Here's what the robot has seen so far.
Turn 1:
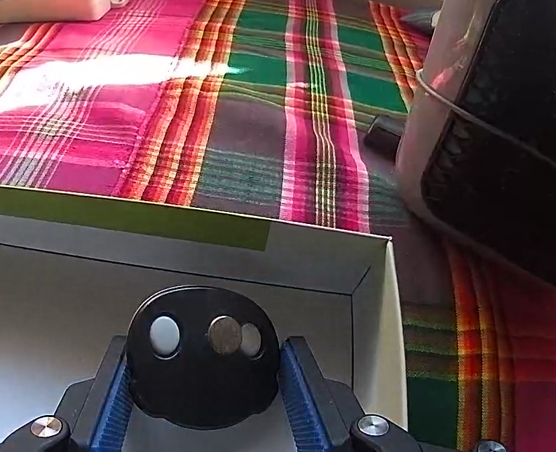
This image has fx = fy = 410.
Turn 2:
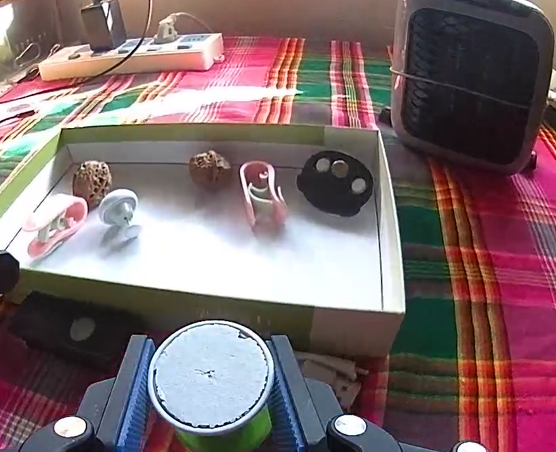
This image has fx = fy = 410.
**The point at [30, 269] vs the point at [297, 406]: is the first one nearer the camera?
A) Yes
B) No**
B) No

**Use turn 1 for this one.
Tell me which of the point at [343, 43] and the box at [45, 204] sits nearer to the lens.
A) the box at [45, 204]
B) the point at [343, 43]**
A) the box at [45, 204]

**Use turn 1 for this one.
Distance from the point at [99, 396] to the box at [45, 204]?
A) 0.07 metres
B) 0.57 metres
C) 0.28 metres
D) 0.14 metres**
A) 0.07 metres

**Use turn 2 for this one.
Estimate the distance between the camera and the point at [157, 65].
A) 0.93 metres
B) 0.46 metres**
B) 0.46 metres

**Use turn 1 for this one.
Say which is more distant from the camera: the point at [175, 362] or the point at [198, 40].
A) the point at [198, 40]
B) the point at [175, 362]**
A) the point at [198, 40]

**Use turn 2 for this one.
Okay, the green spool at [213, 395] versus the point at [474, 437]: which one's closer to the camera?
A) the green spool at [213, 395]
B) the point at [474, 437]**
A) the green spool at [213, 395]

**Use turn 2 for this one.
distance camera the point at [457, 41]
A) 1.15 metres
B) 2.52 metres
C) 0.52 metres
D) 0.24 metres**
D) 0.24 metres

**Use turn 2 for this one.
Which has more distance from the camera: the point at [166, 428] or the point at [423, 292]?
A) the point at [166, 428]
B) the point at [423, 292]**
B) the point at [423, 292]

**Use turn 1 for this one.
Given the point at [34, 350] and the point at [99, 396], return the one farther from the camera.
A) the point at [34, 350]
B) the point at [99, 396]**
A) the point at [34, 350]

